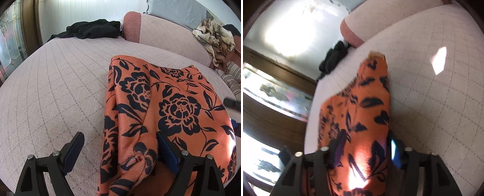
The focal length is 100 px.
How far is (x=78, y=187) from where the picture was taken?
0.250 feet

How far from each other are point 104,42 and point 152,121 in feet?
1.466

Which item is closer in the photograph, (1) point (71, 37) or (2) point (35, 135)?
(2) point (35, 135)

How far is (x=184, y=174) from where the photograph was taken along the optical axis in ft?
0.136

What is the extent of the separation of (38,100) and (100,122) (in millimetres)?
150

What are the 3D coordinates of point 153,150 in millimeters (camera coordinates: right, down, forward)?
(29, 44, 74)

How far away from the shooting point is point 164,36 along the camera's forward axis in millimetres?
502

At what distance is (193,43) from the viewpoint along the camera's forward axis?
492 millimetres

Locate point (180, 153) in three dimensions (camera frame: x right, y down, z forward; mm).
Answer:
(52, 46, 63)

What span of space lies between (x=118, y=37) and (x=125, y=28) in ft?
0.289

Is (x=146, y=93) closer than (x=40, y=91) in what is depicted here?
Yes

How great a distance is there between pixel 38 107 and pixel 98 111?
12.8 cm

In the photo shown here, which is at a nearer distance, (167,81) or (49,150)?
(49,150)

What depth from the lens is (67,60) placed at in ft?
0.933

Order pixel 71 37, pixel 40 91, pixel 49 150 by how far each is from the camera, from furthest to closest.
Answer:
pixel 71 37
pixel 40 91
pixel 49 150

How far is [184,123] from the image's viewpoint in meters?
0.111

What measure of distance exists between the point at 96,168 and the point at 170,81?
0.604 ft

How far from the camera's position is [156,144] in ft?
0.269

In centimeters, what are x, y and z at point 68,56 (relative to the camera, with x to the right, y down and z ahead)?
(-18.8, -15.7, 31.0)

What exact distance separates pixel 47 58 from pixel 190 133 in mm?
496

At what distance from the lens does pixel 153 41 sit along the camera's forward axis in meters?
0.528

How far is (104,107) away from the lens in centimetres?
16.7

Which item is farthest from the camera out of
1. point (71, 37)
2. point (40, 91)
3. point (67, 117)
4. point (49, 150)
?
point (71, 37)
